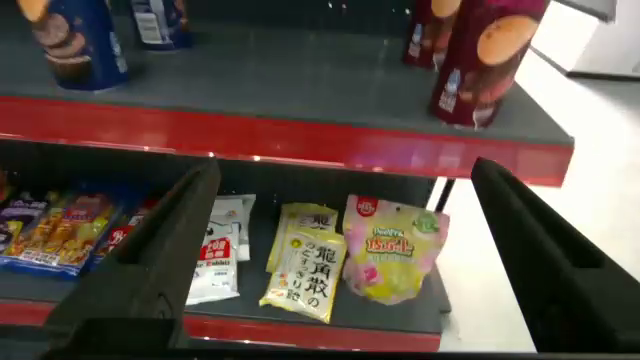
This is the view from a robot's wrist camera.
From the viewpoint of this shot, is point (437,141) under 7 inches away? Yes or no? no
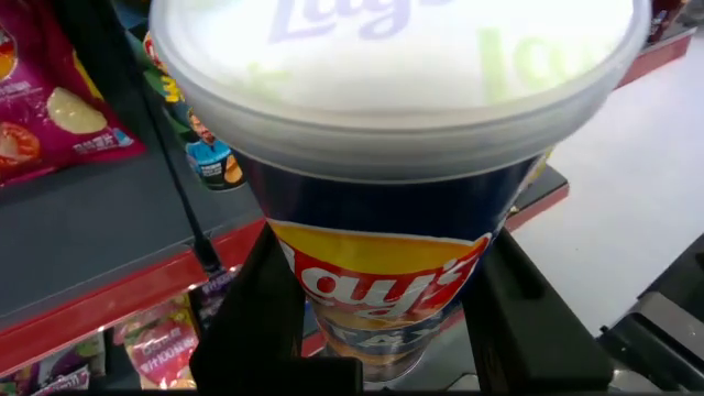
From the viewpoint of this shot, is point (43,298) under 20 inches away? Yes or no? yes
